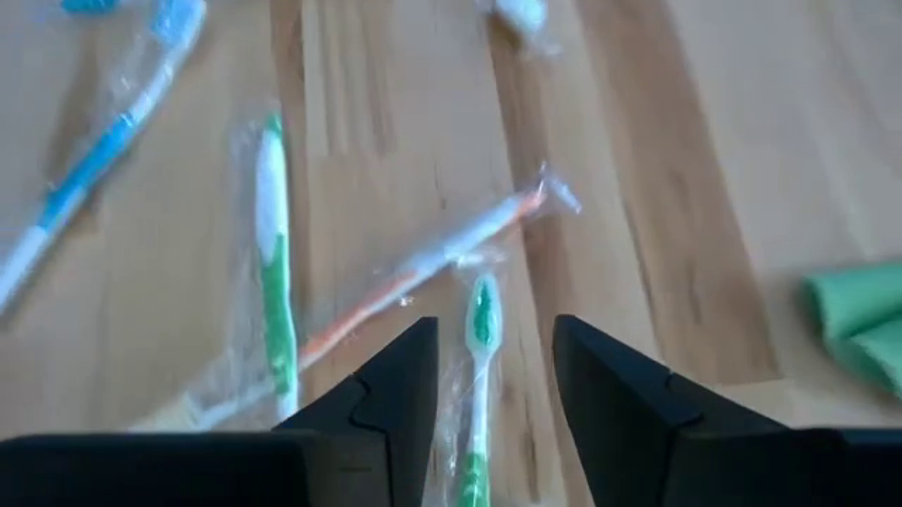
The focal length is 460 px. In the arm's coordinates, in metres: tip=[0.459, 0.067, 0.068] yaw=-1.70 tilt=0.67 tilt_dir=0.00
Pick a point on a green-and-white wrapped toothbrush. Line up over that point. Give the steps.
Green-and-white wrapped toothbrush: pixel (479, 372)
Going straight down, the gripper lands at: (505, 355)
Error right in the picture ≈ -0.009 m
Error up in the picture ≈ -0.005 m
Picture right, in the arm's axes = (cos(yaw), sin(yaw)) = (cos(-1.70), sin(-1.70)) = (-0.129, -0.992)
Picture up, in the arm's axes = (-sin(yaw), cos(yaw)) = (0.992, -0.129)
Move = error right × picture right + error up × picture up = -0.009 × (-0.129, -0.992) + (-0.005) × (0.992, -0.129) = (-0.004, 0.010) m
Goal = tip + move = (0.459, 0.067) + (-0.004, 0.010) = (0.455, 0.077) m
Distance to move = √((-0.004)² + 0.010²) = 0.011 m
Lined up already (within 0.02 m)? 0.011 < 0.02, so yes
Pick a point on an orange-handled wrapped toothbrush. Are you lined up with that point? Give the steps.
Orange-handled wrapped toothbrush: pixel (424, 268)
Going straight down, the gripper lands at: (505, 355)
Error right in the picture ≈ -0.029 m
Error up in the picture ≈ 0.032 m
Picture right, in the arm's axes = (cos(yaw), sin(yaw)) = (cos(-1.70), sin(-1.70)) = (-0.129, -0.992)
Picture up, in the arm's axes = (-sin(yaw), cos(yaw)) = (0.992, -0.129)
Move = error right × picture right + error up × picture up = -0.029 × (-0.129, -0.992) + 0.032 × (0.992, -0.129) = (0.035, 0.025) m
Goal = tip + move = (0.459, 0.067) + (0.035, 0.025) = (0.494, 0.092) m
Distance to move = √(0.035² + 0.025²) = 0.043 m
Lined up (within 0.02 m)? 0.043 ≥ 0.02, so no
